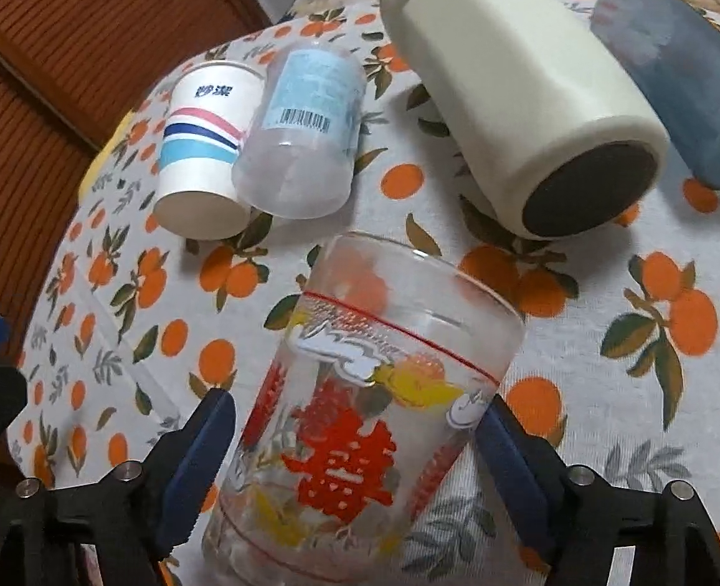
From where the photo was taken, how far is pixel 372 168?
0.18 metres

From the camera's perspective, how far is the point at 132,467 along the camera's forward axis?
7.0cm

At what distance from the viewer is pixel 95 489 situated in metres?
0.06

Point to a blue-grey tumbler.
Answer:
[688,79]

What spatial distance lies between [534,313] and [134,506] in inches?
5.35

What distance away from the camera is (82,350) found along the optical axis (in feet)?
0.70

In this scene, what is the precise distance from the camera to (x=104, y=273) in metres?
0.24

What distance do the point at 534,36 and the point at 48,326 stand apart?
1.227 feet

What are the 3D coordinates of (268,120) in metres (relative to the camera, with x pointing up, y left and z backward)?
(0.071, 0.037, -0.144)

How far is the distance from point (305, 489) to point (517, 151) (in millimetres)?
101

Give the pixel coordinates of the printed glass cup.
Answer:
[358,447]

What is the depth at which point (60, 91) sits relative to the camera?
51.0cm

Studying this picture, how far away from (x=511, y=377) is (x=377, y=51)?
9.09 inches

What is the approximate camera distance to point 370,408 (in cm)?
7.8

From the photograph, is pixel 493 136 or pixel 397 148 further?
pixel 397 148

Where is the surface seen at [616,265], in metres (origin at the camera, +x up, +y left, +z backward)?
(0.011, -0.099, -0.124)

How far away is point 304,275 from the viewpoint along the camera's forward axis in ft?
0.56

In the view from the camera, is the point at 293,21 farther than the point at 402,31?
Yes

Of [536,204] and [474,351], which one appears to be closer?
[474,351]
